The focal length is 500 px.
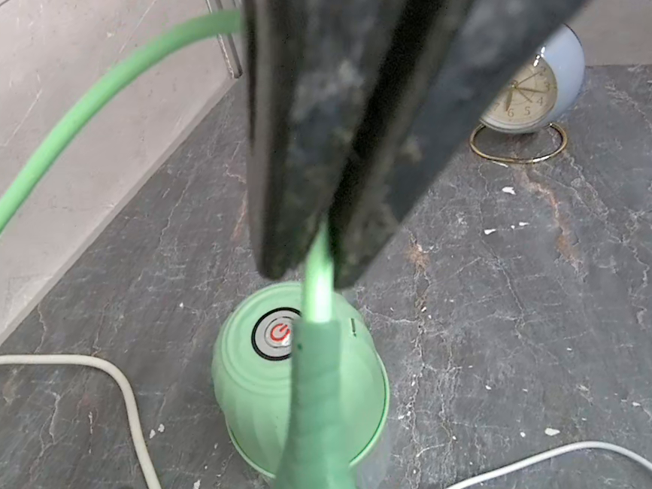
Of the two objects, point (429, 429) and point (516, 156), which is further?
point (516, 156)

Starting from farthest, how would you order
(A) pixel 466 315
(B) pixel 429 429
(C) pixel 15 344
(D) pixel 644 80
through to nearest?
(D) pixel 644 80 > (C) pixel 15 344 > (A) pixel 466 315 > (B) pixel 429 429

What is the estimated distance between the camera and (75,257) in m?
0.519

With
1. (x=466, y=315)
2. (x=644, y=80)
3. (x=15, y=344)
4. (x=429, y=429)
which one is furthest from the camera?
(x=644, y=80)

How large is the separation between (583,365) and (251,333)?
20.6 centimetres

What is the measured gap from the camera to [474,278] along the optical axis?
392 millimetres

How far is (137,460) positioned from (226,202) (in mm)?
254

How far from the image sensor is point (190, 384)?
37.2cm

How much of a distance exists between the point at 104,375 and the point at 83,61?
32.8 cm

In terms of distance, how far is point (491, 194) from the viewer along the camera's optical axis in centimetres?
44.5

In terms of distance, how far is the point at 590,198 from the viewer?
42.2 cm

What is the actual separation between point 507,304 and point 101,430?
303 millimetres

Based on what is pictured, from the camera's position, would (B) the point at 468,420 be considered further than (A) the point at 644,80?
No

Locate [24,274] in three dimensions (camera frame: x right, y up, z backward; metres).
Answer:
(-0.321, -0.030, -0.488)

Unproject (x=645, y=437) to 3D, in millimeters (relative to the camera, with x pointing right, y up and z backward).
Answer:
(161, -94, -303)

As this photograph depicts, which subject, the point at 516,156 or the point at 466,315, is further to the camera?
the point at 516,156

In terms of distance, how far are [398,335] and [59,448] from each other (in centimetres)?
26.2

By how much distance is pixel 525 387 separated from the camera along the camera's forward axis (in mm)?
332

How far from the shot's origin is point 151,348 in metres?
0.400

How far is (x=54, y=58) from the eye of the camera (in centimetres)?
48.4

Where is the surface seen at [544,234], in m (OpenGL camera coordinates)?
(0.154, 0.008, -0.407)

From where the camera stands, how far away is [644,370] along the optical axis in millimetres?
328

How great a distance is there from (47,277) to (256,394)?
1.296 feet
